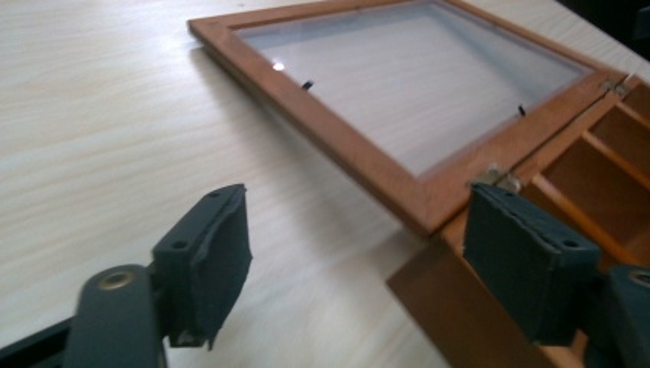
Which is closer to where the photo was taken from, pixel (36,295) or pixel (555,285)?
=> pixel (555,285)
Looking at this photo, what's the depth of pixel (253,60) (millimetres)?
=> 193
Find the depth of pixel (264,212). [millimetres]
=> 161
Depth of pixel (344,269) from the viewer (millimetres)?
=> 155
For pixel (434,180) and pixel (292,123), which is farther from the camera?
=> pixel (292,123)
What's the 3D distance pixel (292,123) to pixel (555,285) (millimetres)?
=> 130
Find the distance between pixel (253,60) and pixel (36,295). [millimetres]
=> 148
Find the distance between pixel (264,212) and pixel (434,180). [millimetres]
=> 80
